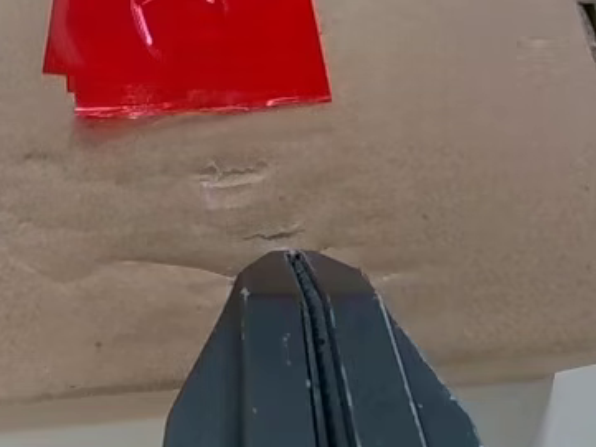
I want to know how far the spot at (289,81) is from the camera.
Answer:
Around 113 mm
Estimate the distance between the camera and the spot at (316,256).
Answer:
Around 93 mm
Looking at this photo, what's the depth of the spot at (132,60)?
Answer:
Around 114 mm
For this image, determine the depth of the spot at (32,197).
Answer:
Around 108 mm
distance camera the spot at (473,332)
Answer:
Around 103 mm
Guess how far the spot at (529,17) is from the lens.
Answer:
Around 120 mm
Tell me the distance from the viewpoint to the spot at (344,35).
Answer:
Around 116 mm
